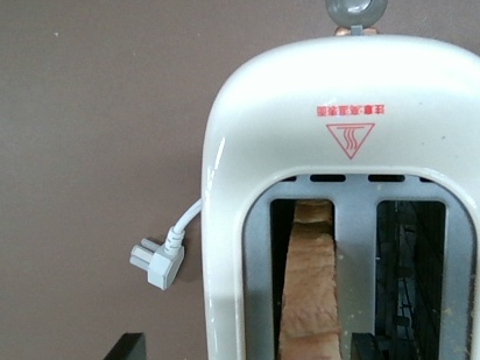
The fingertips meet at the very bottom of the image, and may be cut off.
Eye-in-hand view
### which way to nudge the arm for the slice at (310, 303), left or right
right

